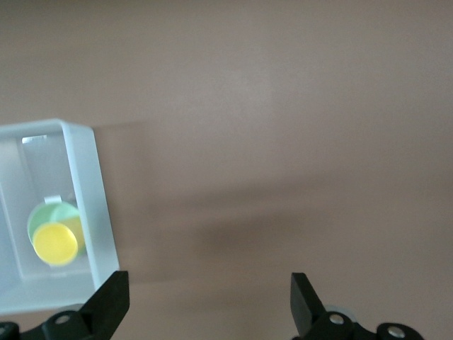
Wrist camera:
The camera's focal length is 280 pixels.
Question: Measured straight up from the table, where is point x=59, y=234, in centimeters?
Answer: 8.5 cm

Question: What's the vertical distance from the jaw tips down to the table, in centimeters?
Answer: 38.2 cm

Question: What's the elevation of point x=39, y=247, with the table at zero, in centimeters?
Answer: 8.8 cm

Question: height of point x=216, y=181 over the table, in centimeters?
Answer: 0.0 cm

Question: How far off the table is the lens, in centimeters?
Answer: 53.3 cm

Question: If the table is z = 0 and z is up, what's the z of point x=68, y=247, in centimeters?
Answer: 8.5 cm

